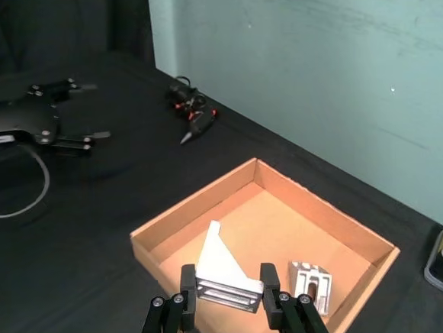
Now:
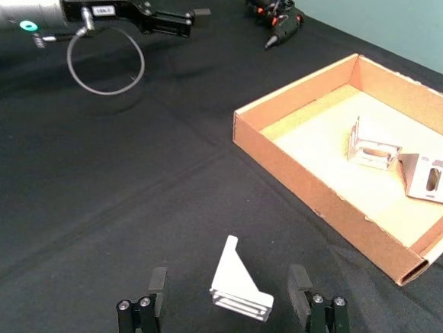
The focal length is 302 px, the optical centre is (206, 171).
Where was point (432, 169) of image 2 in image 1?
[310, 284]
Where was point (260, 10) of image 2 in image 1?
[177, 106]
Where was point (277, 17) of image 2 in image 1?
[194, 113]
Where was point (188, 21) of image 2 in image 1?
[86, 146]
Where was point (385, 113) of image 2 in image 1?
[282, 213]
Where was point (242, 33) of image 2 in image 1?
[161, 126]
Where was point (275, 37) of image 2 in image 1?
[190, 133]
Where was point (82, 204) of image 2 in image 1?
out of view
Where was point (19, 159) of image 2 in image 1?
out of view
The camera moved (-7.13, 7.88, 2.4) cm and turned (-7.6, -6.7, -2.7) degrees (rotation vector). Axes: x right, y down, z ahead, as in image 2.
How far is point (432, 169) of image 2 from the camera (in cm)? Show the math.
In image 1: (310, 284)
Lens distortion: small
Corrected for the turn = (310, 284) rotated by (7.6, 6.7, 2.7) degrees = (341, 250)
Parallax in x = 341 - 432 = -91 px
Pixels from centre = 341 - 206 = 135 px
Depth = (focal length × move right - pixels from centre × move ahead) / parallax = (302 × (-7.13) - 135 × 2.4) / (-91) = (-2153.26 - 324) / (-91) = -2477.26 / (-91) = 27.2 cm
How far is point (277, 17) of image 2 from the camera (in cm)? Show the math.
In image 1: (194, 113)
Lens distortion: small
Corrected for the turn = (194, 113) rotated by (7.6, 6.7, 2.7) degrees = (233, 70)
Parallax in y = 70 - 17 = 53 px
Pixels from centre = 70 - 171 = -101 px
Depth = (focal length × move down - pixels from centre × move ahead) / parallax = (302 × 7.88 - (-101) × 2.4) / 53 = (2379.76 - (-242.4)) / 53 = 2622.16 / 53 = 49.5 cm
